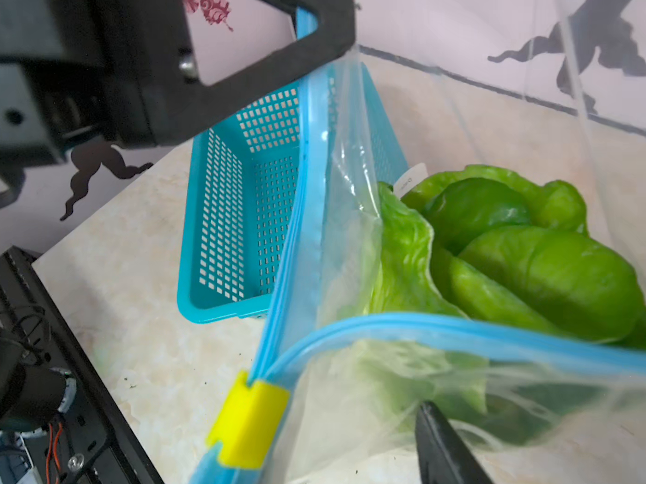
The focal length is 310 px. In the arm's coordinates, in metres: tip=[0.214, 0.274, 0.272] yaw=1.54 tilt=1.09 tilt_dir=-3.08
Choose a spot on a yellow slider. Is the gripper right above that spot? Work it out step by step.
Yellow slider: pixel (248, 424)
Going straight down, the gripper lands at: (385, 458)
Gap right in the picture ≈ -0.016 m
Gap up in the picture ≈ -0.003 m
Picture right, in the arm's axes = (cos(yaw), sin(yaw)) = (cos(1.54), sin(1.54)) = (0.031, 1.000)
Picture up, in the arm's axes = (-sin(yaw), cos(yaw)) = (-1.000, 0.031)
Move = gap right · picture right + gap up · picture up = -0.016 · (0.031, 1.000) + (-0.003) · (-1.000, 0.031) = (0.003, -0.016) m
Target = tip + move = (0.214, 0.274) + (0.003, -0.016) = (0.217, 0.258) m
Distance to move = √(0.003² + (-0.016)²) = 0.016 m
Lined up (within 0.02 m)? 0.016 < 0.02, so yes
